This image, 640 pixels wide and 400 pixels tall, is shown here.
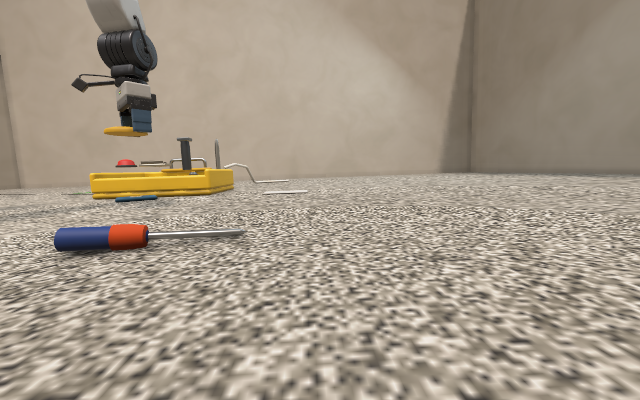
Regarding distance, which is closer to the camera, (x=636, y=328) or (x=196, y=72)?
(x=636, y=328)

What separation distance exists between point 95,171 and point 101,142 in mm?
337

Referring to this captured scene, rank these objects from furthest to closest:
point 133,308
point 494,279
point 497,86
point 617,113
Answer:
point 497,86
point 617,113
point 494,279
point 133,308

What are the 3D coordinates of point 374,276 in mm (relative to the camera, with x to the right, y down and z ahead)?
(45, 63, 226)

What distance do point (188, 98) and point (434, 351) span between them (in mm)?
3520

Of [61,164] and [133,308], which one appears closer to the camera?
[133,308]

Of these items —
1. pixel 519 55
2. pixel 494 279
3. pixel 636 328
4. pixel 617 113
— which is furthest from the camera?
pixel 519 55

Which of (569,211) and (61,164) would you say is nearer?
(569,211)

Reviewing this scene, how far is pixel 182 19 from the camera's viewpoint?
9.750 ft

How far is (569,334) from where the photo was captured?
0.141m

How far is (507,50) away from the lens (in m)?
2.619

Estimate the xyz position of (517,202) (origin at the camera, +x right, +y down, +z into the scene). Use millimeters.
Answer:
(450, 6, 622)

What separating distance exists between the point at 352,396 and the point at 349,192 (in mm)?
949

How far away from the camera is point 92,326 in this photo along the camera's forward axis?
0.542 feet

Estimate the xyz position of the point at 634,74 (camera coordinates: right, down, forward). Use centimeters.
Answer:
(186.5, -74.4, 162.0)

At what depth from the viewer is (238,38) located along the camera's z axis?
301.7 cm

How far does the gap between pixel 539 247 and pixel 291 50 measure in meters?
3.305

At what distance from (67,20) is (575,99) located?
15.750 feet

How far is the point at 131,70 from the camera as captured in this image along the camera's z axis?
649mm

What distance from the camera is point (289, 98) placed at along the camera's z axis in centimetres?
310.9

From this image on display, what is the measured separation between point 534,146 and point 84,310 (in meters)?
3.001

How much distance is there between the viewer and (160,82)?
3.031 meters

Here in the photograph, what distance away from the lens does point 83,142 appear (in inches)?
120.60
